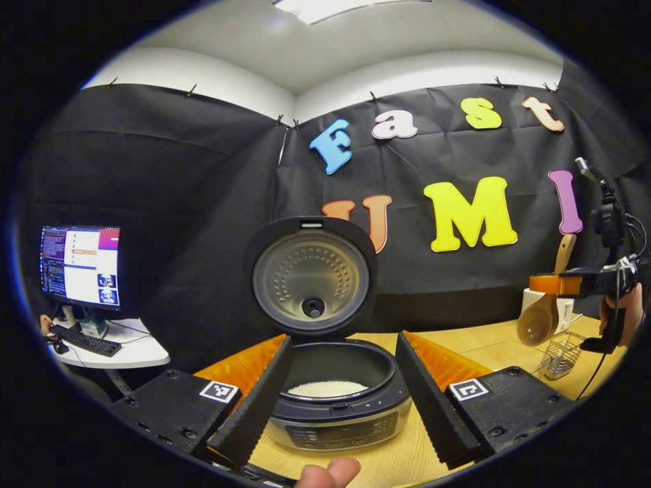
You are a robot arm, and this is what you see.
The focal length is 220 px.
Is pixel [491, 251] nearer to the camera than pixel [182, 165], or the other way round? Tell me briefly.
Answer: Pixel [491, 251], it seems.
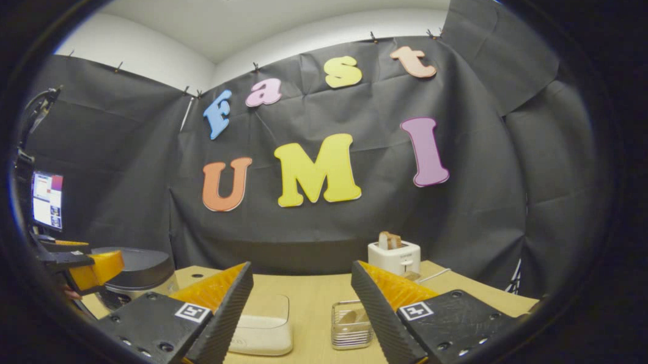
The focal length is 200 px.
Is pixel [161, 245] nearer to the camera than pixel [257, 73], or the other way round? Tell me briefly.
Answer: Pixel [161, 245], it seems.
